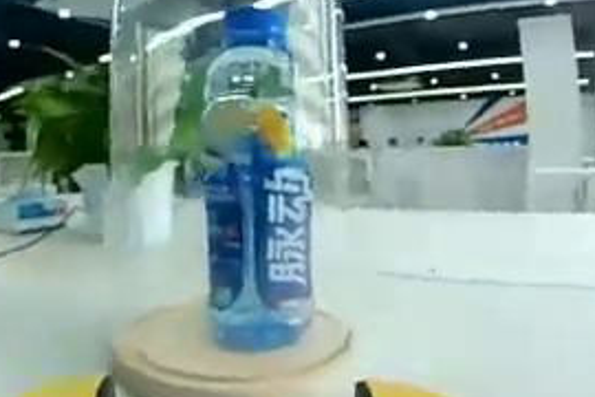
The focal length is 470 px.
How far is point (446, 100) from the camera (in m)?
4.613
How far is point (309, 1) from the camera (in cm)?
26.3
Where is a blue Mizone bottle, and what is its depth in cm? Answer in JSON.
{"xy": [258, 177], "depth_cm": 26.4}
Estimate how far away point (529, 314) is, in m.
0.312
